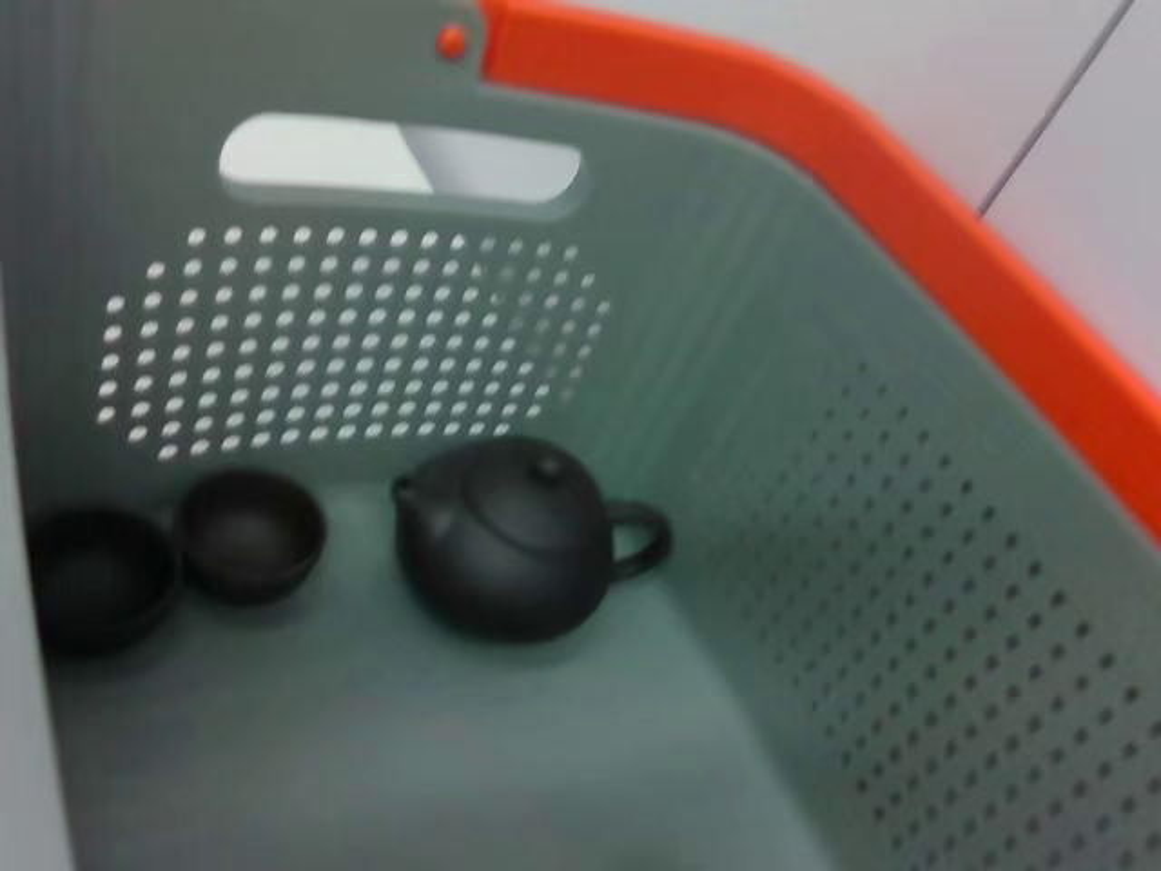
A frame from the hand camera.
the black teapot physical width (centimetres) = 7.2
depth reading for the black teapot (centimetres) = 36.7
